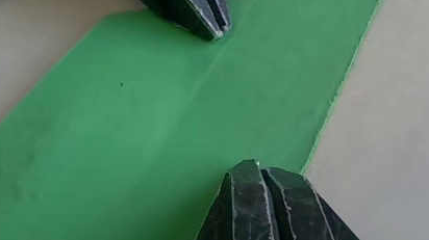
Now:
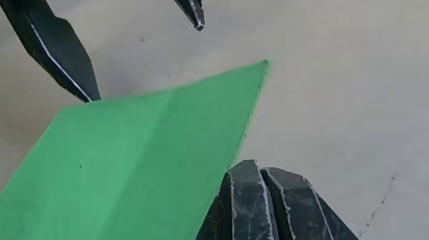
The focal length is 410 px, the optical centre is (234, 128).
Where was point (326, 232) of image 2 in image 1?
on the gripper
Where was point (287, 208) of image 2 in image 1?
on the gripper
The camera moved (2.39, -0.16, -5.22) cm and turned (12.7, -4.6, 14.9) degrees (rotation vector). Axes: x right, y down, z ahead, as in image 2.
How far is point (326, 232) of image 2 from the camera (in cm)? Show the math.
Same point in image 1: it moves with the camera, so can't triangulate
Estimated depth ≈ 6.8 cm
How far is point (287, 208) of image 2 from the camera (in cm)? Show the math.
Same point in image 1: it moves with the camera, so can't triangulate
Estimated depth ≈ 7.2 cm
